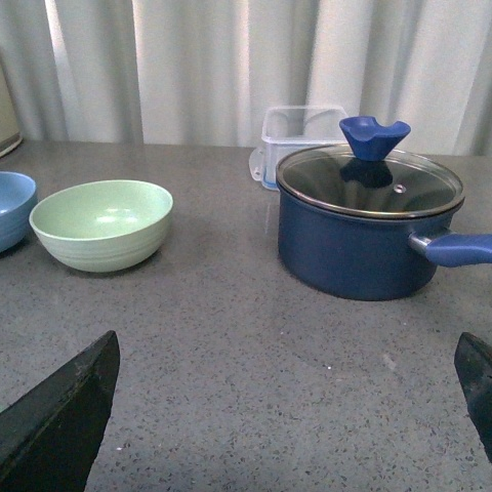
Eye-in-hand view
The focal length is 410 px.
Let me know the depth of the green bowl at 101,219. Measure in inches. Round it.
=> around 18 inches
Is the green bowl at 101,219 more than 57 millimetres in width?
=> yep
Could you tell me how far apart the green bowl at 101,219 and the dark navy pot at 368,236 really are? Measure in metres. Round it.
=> around 0.29 metres
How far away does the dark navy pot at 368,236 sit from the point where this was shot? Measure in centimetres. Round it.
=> around 33 centimetres
